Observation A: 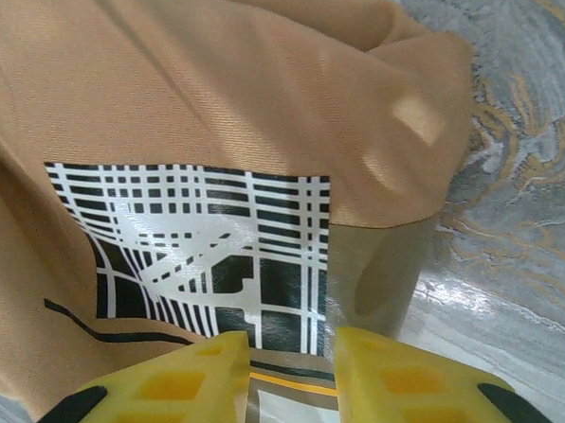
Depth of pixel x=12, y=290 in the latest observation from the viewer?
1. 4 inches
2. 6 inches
1
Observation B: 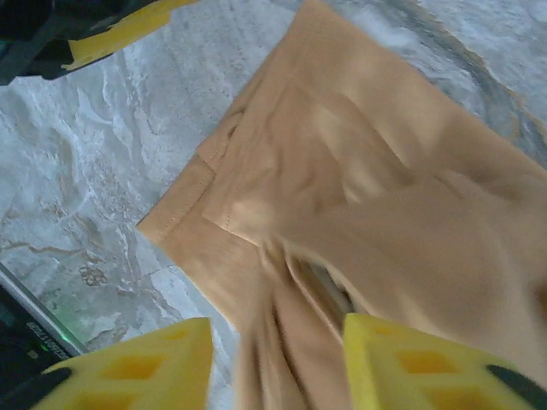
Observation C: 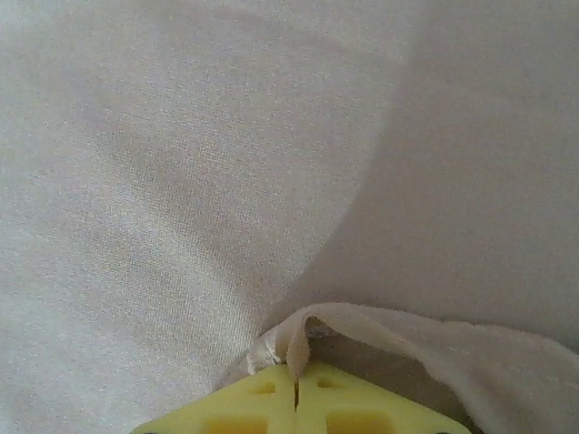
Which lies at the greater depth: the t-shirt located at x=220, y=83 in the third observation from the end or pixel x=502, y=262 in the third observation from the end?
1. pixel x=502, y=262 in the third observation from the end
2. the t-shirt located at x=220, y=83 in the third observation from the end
1
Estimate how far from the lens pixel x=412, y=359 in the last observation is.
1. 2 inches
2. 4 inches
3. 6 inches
2
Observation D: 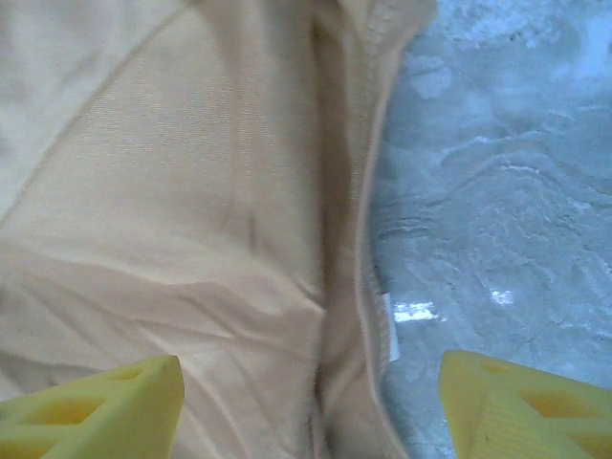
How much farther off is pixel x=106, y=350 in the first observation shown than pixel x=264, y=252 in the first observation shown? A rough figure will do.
1 inch
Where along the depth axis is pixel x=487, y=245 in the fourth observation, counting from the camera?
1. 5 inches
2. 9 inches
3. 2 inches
1
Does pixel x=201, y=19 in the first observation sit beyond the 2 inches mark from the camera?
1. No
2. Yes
2
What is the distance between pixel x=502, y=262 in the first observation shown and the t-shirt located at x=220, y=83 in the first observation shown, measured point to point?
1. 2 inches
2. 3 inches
2
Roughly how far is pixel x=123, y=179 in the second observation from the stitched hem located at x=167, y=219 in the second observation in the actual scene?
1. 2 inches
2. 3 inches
1
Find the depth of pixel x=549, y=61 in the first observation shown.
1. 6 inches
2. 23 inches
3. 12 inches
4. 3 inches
4
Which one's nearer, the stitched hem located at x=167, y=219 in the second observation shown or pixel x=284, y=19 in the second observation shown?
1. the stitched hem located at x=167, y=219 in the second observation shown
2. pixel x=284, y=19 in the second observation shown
2
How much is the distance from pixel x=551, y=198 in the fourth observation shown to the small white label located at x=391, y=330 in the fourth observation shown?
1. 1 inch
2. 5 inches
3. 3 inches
3
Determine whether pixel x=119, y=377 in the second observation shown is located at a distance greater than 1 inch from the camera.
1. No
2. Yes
2
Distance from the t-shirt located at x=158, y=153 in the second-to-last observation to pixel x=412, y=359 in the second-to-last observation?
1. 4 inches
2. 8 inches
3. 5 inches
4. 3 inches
4
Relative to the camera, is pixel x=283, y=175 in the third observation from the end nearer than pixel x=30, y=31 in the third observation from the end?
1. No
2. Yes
1
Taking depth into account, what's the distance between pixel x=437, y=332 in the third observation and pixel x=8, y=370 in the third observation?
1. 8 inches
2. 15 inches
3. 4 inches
3
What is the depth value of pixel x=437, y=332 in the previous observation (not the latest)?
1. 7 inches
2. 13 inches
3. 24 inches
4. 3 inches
4
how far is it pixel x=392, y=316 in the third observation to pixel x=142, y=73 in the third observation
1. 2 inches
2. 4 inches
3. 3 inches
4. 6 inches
3
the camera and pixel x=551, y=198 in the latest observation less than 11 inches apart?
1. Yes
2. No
1
